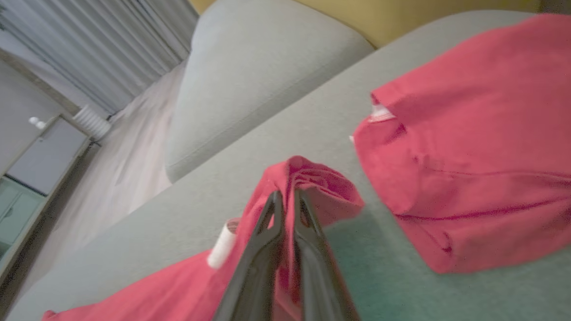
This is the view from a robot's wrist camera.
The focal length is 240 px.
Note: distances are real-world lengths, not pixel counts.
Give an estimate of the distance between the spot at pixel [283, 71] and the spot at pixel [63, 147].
107.5 inches
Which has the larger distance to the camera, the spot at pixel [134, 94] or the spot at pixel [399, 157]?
The spot at pixel [134, 94]
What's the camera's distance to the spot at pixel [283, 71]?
19.9 inches
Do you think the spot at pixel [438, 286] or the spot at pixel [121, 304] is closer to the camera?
The spot at pixel [438, 286]
